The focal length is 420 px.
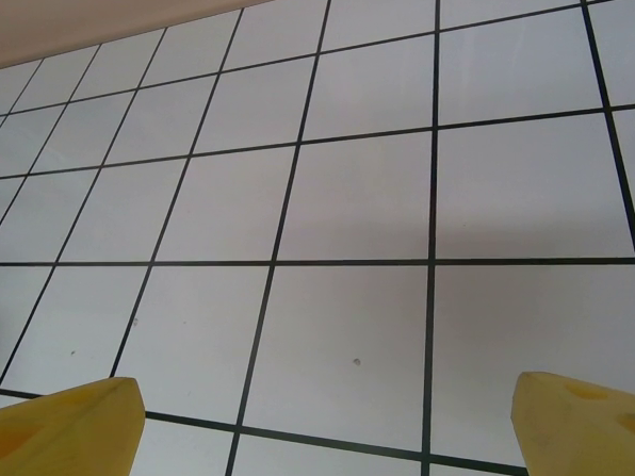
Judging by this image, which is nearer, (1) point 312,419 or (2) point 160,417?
(1) point 312,419

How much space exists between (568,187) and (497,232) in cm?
4.7

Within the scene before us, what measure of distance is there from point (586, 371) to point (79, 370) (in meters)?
0.300

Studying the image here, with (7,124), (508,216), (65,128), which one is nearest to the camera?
(508,216)

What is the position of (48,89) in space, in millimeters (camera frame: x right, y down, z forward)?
(-321, -177, 499)

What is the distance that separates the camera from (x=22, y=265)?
1.166ft

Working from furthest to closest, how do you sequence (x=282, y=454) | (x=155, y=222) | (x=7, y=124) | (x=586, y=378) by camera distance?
(x=7, y=124)
(x=155, y=222)
(x=282, y=454)
(x=586, y=378)

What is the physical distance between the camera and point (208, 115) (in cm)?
37.3

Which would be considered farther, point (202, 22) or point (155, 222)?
point (202, 22)

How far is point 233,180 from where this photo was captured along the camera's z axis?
32.2 centimetres

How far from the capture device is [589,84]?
261 millimetres

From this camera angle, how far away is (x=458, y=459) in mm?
188

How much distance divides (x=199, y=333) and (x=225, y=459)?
3.01 inches

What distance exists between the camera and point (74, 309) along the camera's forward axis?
311 millimetres

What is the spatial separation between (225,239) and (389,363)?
14.4cm

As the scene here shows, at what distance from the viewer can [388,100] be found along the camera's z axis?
0.311 meters

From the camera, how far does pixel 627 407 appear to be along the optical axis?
0.071 m

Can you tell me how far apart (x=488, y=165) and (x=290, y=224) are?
0.130 meters

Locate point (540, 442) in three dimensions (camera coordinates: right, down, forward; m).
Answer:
(0.044, 0.040, 0.081)

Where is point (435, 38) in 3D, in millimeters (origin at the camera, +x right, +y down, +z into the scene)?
(92, -155, 326)

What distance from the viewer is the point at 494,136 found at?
265 mm

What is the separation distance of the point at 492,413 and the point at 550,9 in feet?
0.932

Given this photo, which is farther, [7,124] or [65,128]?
[7,124]
